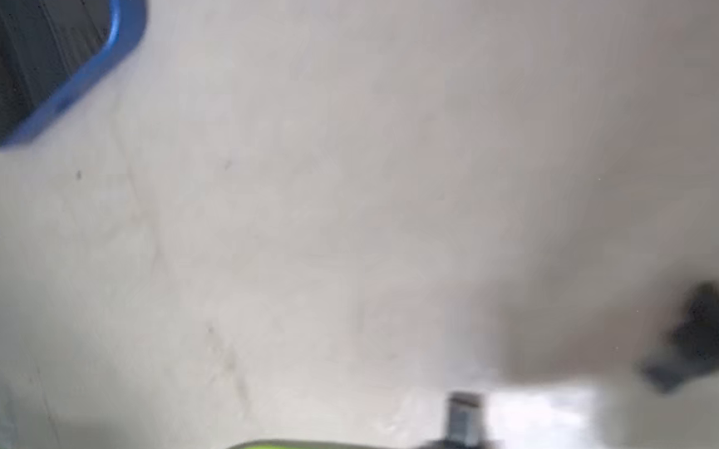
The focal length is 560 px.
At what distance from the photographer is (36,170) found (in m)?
0.18

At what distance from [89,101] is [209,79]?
0.04 metres

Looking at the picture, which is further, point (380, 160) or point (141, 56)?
point (141, 56)

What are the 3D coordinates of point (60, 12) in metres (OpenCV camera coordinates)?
(-0.065, -0.043, 0.148)

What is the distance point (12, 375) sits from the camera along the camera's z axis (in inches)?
8.47

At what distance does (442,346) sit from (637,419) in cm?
4.3

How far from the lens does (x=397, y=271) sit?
12.2 cm

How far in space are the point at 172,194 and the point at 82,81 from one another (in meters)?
0.03

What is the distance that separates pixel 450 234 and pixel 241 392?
0.08 metres

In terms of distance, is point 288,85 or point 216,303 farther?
point 216,303

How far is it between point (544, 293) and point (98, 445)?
16.5 cm

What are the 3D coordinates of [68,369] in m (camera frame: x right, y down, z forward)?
(-0.091, 0.045, 0.197)

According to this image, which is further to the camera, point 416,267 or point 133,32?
point 133,32

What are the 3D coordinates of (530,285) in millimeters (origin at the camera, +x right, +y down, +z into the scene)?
(34, 11, 107)

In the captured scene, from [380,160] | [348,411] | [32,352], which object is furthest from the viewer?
[32,352]

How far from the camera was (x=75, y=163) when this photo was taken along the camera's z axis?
0.17 metres

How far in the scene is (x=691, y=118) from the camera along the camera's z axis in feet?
0.28

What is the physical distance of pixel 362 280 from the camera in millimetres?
128

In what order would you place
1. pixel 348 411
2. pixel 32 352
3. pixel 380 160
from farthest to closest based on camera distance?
pixel 32 352 → pixel 348 411 → pixel 380 160

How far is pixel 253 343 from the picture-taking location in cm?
15.0

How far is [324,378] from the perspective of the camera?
0.14 metres

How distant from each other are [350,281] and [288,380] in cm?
3.5

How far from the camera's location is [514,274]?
0.354 ft
